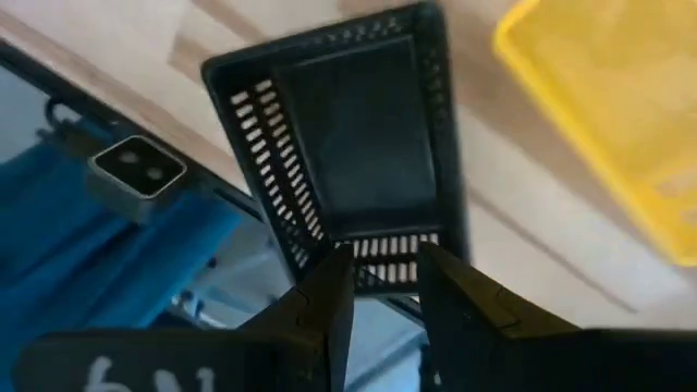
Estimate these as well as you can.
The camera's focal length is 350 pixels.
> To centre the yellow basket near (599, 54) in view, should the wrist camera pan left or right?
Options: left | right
right
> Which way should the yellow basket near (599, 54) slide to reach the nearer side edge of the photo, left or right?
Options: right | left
right
